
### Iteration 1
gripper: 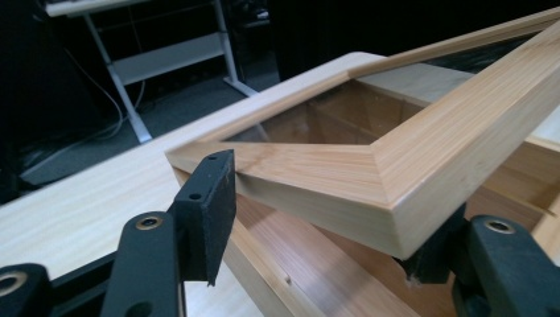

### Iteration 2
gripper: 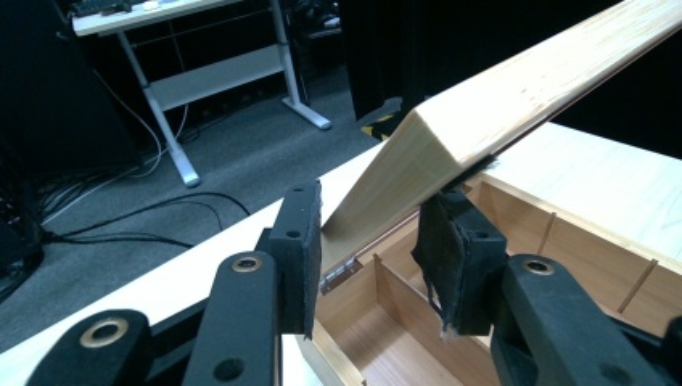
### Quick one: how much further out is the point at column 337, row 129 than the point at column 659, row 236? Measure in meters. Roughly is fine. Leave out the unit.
1.6

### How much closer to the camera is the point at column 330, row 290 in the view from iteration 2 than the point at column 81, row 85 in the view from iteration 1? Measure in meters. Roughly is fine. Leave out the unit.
1.3

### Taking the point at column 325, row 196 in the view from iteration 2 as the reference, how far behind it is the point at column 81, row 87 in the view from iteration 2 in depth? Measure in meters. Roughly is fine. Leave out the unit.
0.9

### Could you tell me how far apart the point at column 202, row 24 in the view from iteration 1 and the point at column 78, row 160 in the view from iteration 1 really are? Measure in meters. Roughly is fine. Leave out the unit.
1.2

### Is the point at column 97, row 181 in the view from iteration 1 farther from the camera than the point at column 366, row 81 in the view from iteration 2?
no

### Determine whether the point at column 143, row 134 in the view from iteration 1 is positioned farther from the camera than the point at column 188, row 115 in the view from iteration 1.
no

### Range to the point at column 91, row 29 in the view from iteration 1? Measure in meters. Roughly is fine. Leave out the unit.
1.5

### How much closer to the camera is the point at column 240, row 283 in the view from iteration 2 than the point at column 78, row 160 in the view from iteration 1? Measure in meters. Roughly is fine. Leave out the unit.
1.5

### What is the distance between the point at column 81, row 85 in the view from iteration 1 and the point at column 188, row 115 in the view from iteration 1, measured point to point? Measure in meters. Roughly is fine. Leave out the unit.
0.6

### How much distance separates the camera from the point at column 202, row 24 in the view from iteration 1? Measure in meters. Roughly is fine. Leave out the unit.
1.9

